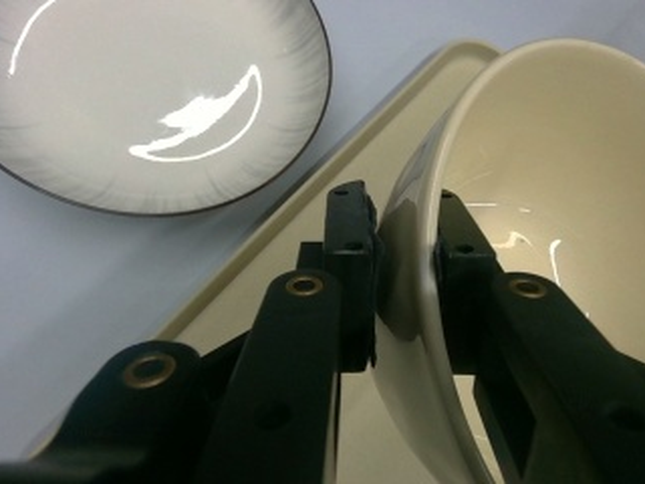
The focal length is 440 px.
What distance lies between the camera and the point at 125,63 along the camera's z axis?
0.25 metres

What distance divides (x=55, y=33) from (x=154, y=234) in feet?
0.39

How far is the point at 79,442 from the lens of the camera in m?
0.05

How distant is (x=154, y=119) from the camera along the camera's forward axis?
0.24 metres

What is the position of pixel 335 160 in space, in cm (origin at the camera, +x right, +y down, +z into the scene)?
(0.8, -4.5, 24.4)

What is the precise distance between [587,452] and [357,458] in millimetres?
199

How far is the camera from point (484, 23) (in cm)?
31.2

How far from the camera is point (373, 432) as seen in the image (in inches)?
8.82

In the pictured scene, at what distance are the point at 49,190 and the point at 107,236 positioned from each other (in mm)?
37

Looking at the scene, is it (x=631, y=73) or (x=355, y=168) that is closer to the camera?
(x=631, y=73)

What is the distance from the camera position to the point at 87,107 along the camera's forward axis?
0.23m

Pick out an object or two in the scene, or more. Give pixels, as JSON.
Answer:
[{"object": "bowl", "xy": [587, 232]}, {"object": "wall", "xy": [406, 251]}]

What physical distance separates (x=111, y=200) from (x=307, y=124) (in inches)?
4.00

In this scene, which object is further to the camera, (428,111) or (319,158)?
(428,111)

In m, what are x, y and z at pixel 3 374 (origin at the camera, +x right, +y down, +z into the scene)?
(-0.140, 0.058, 0.203)

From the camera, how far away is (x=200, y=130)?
243 mm

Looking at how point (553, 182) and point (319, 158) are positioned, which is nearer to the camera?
point (553, 182)

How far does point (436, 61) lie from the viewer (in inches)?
10.82
